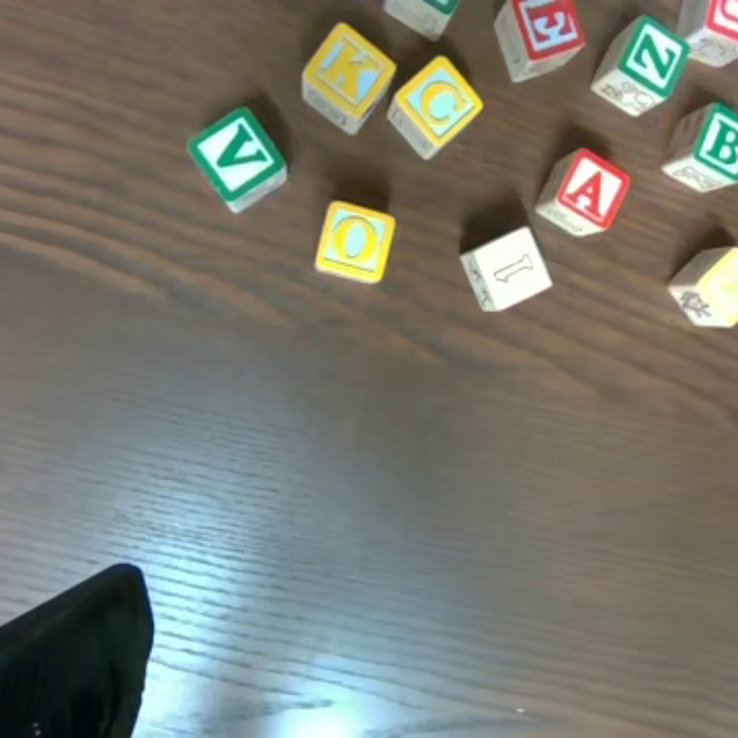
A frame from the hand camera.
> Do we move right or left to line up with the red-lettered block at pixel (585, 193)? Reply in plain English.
In the photo, the red-lettered block at pixel (585, 193) is found to the right of the gripper.
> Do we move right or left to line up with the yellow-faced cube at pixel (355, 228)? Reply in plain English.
In the photo, the yellow-faced cube at pixel (355, 228) is found to the left of the gripper.
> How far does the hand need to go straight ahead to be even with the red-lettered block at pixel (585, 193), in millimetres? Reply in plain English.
Only counting the approach direction, the red-lettered block at pixel (585, 193) is forward of the fingertip plane by 245 mm.
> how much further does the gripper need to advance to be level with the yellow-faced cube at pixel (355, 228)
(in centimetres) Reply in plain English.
For the fingertips to be even with the yellow-faced cube at pixel (355, 228), the arm must advance 21.7 cm.
